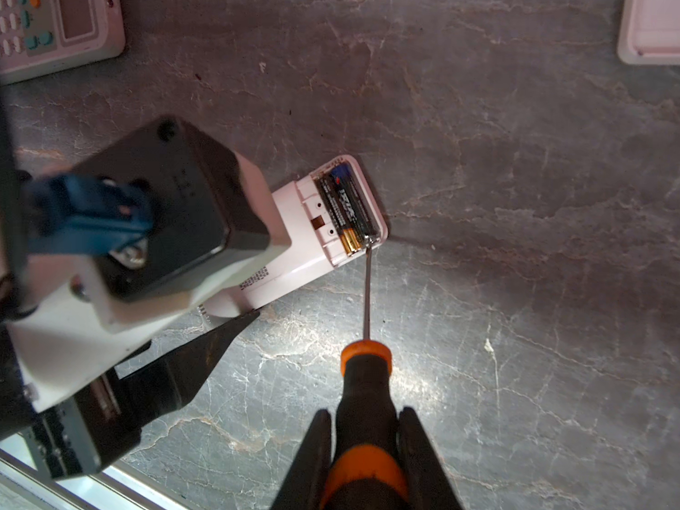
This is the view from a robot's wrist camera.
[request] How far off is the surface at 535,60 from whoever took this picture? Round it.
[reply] 16 centimetres
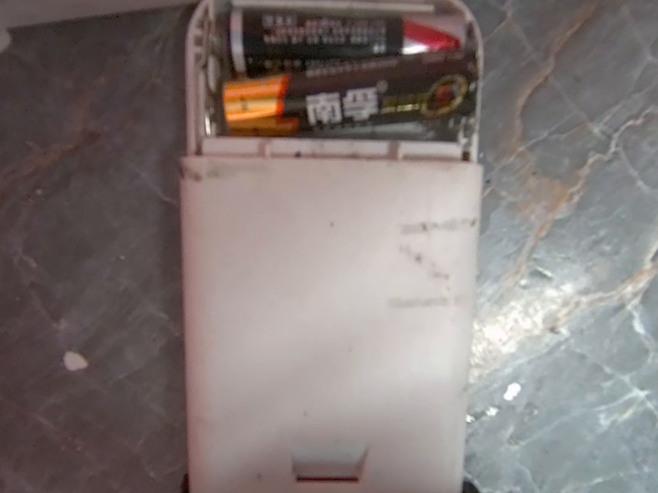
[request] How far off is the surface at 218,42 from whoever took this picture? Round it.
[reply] 8 centimetres
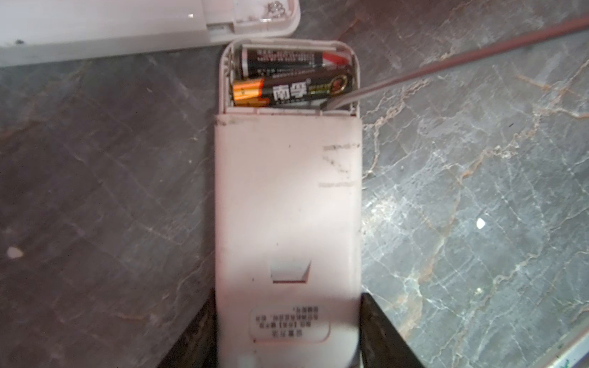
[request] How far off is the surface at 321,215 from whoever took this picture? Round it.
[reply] 9 centimetres
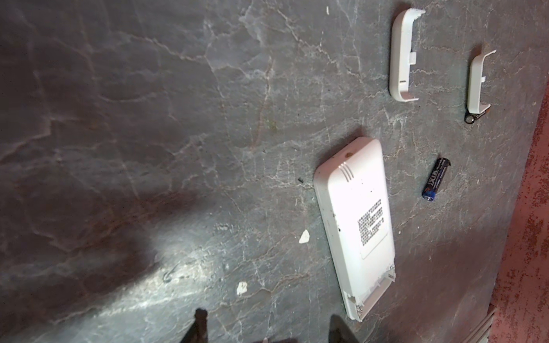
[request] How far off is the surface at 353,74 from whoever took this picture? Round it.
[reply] 17 centimetres
